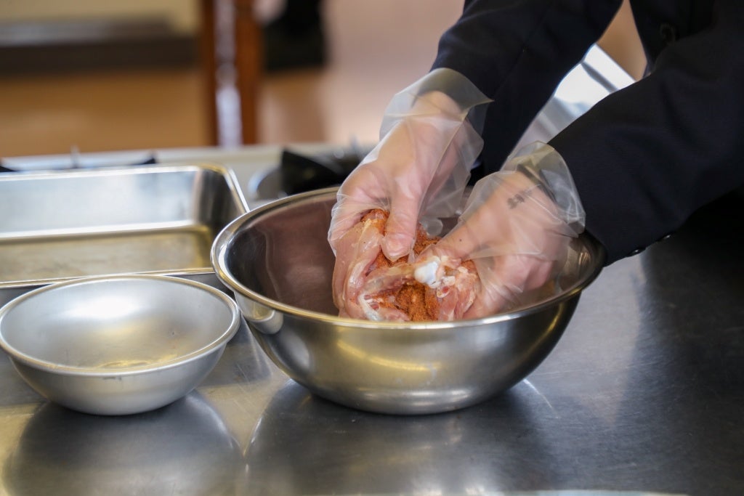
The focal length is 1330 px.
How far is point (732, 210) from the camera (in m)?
1.433
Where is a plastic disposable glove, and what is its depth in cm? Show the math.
Location: (406, 176)
Endpoints: (335, 299), (464, 78)
Size in pixels = sqrt((464 - 335)^2 + (299 - 78)^2) = 256 px
Physical size: about 20.7 cm
Distance from the camera = focal length * physical size / size in pixels = 1330 * 20.7 / 256 = 107.5 cm
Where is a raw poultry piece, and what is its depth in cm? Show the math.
Location: (401, 279)
Endpoints: (337, 266), (474, 298)
Size in pixels = sqrt((474 - 337)^2 + (298 - 266)^2) = 141 px
Physical size: about 10.5 cm
Distance from the camera = focal length * physical size / size in pixels = 1330 * 10.5 / 141 = 99.0 cm
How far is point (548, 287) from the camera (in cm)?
104.4
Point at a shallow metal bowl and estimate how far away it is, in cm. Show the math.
Location: (378, 351)
Endpoints: (217, 274), (541, 358)
Size in pixels = sqrt((541 - 217)^2 + (358 - 274)^2) = 335 px
Physical size: about 24.3 cm
Distance from the camera = focal length * physical size / size in pixels = 1330 * 24.3 / 335 = 96.5 cm
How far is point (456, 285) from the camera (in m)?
0.973
